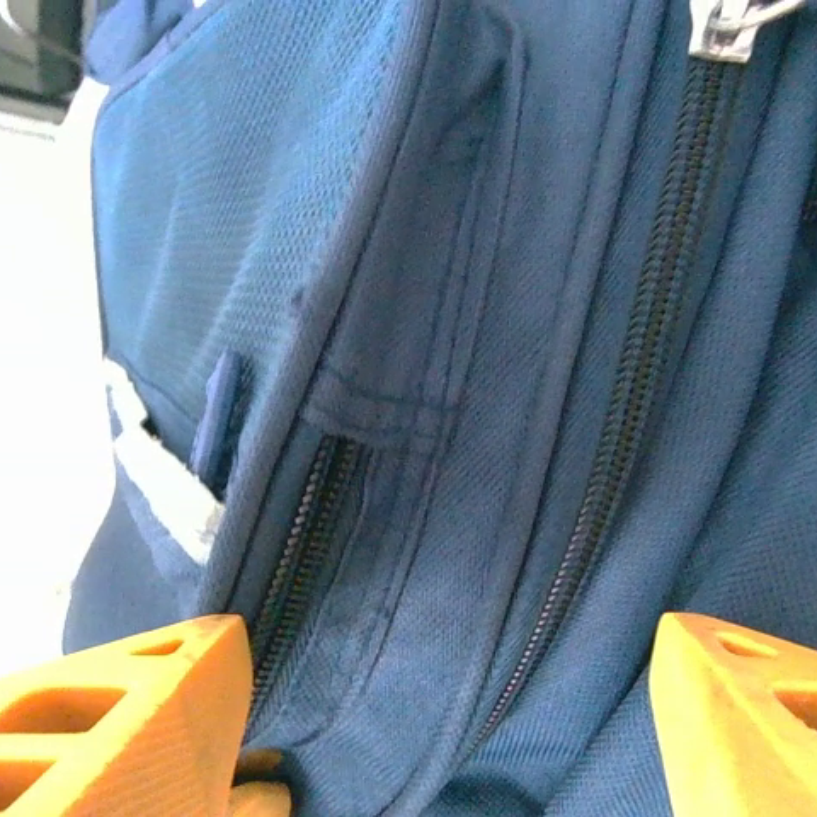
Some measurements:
how far left or right do the fingers have to go to be in line with the zip puller at x=714, y=46
Right 3.1 cm.
Am I supposed to move up or down in my camera frame to point at the zip puller at x=714, y=46?
Up.
Along the approach axis only, how far from the fingertips to the zip puller at x=714, y=46?
2.4 cm.
